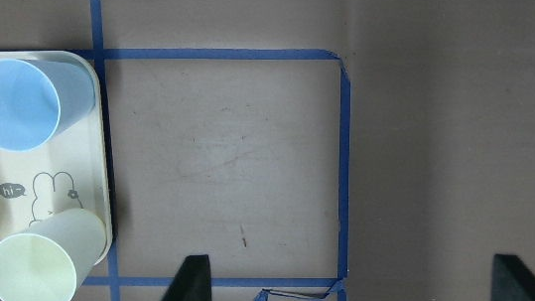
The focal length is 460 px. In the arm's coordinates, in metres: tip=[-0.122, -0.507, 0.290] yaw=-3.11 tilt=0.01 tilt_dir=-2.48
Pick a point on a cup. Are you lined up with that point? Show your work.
Cup: pixel (47, 259)
Where the gripper would land: (333, 123)
Error right in the image: about -0.286 m
Error up in the image: about -0.126 m
Image right, in the arm's axes = (cos(yaw), sin(yaw)) = (cos(-3.11), sin(-3.11)) = (-1.000, -0.032)
Image up, in the arm's axes = (-sin(yaw), cos(yaw)) = (0.032, -1.000)
Move = error right * image right + error up * image up = -0.286 * (-1.000, -0.032) + (-0.126) * (0.032, -1.000) = (0.282, 0.135) m
New position = tip + move = (-0.122, -0.507) + (0.282, 0.135) = (0.160, -0.372) m
Distance to move = sqrt(0.282^2 + 0.135^2) = 0.313 m
Lined up (within 0.02 m)? 0.313 >= 0.02, so no
